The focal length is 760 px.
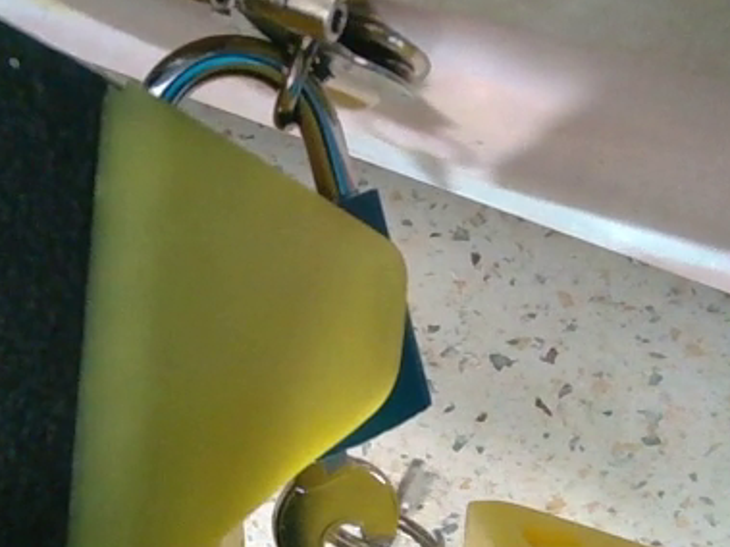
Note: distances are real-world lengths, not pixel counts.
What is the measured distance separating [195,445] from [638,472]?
11.9 cm

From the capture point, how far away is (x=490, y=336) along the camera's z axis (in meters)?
0.153

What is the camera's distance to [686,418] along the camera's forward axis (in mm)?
145

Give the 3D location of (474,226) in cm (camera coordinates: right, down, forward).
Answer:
(2.2, -1.0, 15.4)

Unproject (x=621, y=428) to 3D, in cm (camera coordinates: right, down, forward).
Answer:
(4.9, 3.0, 14.7)

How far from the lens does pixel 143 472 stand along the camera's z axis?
47 millimetres

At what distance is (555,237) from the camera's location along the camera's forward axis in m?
0.151

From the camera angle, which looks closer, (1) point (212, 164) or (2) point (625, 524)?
(1) point (212, 164)

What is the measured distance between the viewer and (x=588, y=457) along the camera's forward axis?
0.486ft

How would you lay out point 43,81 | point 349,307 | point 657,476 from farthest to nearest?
point 657,476
point 349,307
point 43,81

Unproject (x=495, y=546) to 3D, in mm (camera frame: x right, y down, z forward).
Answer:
(13, 28, 78)

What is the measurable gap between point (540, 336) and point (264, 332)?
0.106 m

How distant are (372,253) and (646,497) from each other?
0.102 m

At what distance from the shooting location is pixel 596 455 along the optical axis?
5.82 inches

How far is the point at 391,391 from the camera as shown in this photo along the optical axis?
0.080m

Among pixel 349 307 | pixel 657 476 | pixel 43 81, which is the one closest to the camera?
pixel 43 81

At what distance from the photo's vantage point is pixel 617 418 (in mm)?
147

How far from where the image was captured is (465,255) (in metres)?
0.154

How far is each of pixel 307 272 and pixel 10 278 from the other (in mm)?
23

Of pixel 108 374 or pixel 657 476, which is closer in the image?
pixel 108 374

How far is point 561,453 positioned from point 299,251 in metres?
0.108
